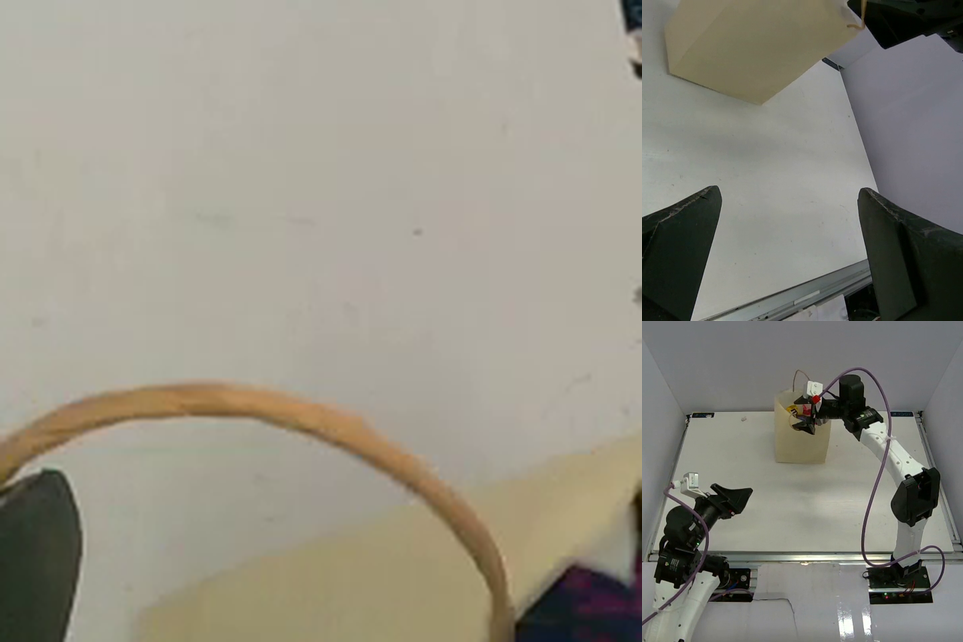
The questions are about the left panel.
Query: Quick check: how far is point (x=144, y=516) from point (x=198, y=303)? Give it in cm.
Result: It's about 10.0 cm.
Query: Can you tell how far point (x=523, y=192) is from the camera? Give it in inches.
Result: Somewhere near 25.0 in.
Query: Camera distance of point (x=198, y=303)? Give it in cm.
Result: I'd estimate 53.6 cm.
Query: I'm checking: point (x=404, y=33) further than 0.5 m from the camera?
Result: Yes.
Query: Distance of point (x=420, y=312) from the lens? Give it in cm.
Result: I'd estimate 57.2 cm.
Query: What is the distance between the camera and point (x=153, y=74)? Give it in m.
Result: I'd estimate 0.590 m.
